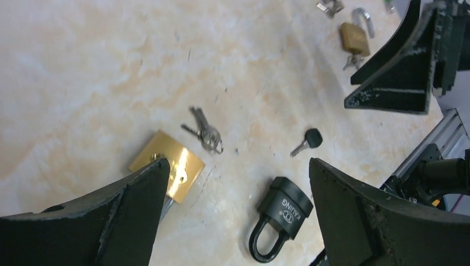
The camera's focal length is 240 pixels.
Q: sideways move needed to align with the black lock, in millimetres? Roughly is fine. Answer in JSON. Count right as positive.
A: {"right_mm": 51}
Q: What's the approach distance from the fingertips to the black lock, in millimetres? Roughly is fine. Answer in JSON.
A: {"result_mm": 25}
